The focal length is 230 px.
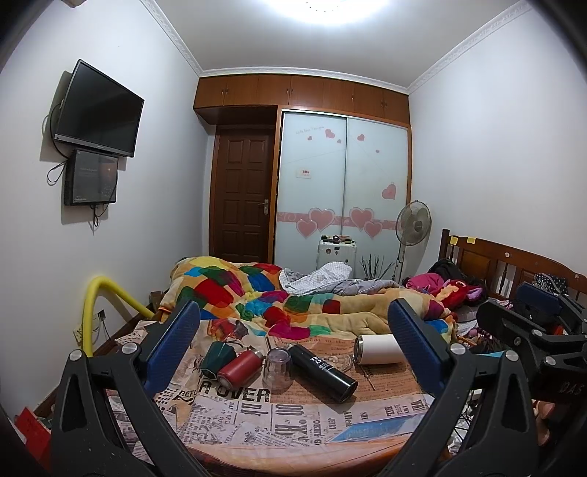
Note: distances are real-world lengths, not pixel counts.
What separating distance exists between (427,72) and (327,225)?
6.877 ft

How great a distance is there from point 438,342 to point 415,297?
3.185 ft

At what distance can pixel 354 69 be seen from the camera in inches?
75.98

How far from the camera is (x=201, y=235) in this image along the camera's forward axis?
9.884ft

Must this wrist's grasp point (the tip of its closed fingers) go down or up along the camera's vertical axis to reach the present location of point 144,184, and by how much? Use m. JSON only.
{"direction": "up", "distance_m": 0.456}

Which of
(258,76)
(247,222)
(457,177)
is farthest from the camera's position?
(247,222)

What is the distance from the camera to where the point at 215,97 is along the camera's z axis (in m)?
2.13

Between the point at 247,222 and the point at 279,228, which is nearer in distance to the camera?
the point at 279,228

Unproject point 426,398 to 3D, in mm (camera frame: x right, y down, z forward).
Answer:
(319, 388, 364)

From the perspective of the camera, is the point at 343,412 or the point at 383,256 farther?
the point at 383,256

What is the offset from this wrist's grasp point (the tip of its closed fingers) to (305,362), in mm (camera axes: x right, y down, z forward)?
(27, 260, 341)

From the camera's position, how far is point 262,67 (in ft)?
6.71

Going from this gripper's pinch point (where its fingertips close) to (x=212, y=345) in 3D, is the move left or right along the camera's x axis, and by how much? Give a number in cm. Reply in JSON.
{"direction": "left", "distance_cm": 20.4}

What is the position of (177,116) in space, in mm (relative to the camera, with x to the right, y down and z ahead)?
(-1185, -1224, 1845)

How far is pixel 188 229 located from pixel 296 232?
1.31 metres

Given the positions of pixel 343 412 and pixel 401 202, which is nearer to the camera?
pixel 343 412

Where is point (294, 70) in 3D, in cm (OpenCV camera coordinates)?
(0.7, -189.9, 206.5)

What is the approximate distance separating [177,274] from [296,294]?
0.65 m

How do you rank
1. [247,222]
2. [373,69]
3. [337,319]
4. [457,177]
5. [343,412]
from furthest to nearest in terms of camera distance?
[247,222] > [373,69] > [457,177] > [337,319] > [343,412]

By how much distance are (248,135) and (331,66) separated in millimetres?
1463

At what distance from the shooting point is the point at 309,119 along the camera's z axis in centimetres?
225.5

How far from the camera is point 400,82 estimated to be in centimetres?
199.3

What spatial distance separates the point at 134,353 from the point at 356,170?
8.257 ft

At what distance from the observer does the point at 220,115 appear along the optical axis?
2448 mm

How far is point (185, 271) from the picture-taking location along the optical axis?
1063 millimetres

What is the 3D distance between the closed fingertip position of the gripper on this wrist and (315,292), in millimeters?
1023

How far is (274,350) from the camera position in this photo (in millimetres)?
476
